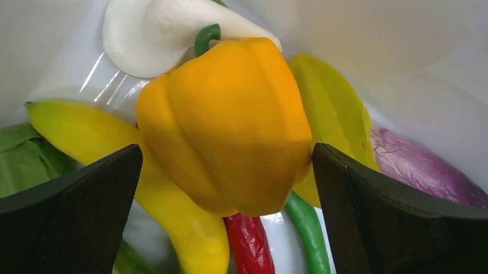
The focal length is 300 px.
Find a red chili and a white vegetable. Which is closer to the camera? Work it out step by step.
Red chili: pixel (245, 230), depth ≈ 18.8 cm
White vegetable: pixel (151, 29), depth ≈ 16.2 cm
Compare the depths: 16.2 < 18.8
Closer to the camera: white vegetable
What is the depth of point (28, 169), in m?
0.15
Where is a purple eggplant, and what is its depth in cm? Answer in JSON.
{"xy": [407, 163], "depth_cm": 20.0}
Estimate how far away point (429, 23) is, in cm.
18.1
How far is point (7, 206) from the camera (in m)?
0.07
